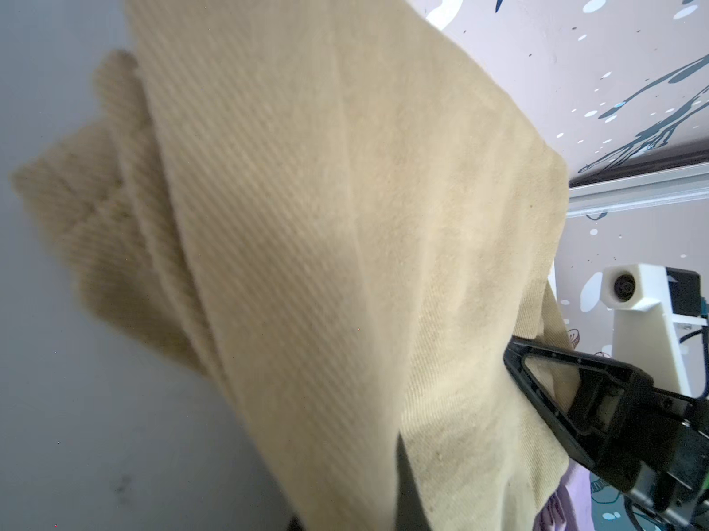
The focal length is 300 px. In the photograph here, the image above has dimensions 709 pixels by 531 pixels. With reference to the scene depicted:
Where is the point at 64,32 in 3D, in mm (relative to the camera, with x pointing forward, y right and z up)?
(62, -60, 46)

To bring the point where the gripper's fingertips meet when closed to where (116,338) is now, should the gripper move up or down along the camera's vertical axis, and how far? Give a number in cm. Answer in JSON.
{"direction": "up", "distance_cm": 3.4}

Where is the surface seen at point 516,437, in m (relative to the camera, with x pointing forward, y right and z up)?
(0.157, 0.085, -0.085)

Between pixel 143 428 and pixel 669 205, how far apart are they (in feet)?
2.111

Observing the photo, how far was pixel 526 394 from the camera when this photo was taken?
0.580 feet

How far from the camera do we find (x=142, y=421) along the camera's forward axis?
6.9 cm

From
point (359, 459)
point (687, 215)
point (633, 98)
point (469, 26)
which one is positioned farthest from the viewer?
point (687, 215)

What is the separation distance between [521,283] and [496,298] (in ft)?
0.089

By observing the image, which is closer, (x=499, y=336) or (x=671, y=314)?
(x=499, y=336)

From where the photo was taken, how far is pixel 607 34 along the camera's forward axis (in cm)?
20.8

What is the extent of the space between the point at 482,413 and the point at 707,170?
20.51 inches

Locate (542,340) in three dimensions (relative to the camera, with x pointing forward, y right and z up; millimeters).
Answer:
(209, 133, -50)

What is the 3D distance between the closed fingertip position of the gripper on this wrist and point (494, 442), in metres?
0.081

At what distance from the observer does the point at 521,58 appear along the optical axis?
21.8 centimetres

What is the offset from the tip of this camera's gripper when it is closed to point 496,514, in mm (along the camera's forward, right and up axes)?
(38, 62, -56)

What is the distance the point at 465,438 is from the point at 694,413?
0.131m

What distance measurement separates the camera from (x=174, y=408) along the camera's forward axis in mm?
74

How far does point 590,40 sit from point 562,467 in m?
0.273

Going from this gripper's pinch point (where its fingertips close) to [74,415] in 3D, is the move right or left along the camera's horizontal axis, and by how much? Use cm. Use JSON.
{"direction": "left", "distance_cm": 5.8}

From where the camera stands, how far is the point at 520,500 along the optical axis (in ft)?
0.490

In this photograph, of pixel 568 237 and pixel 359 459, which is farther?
pixel 568 237

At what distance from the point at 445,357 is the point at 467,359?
1.7 centimetres

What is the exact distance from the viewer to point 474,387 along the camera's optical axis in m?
0.132

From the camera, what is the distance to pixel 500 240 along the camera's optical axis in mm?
147

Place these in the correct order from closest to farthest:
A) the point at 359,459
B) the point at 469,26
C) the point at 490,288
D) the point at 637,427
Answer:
the point at 359,459
the point at 490,288
the point at 637,427
the point at 469,26

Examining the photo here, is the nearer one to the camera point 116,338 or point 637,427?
point 116,338

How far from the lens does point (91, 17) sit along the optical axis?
0.214 ft
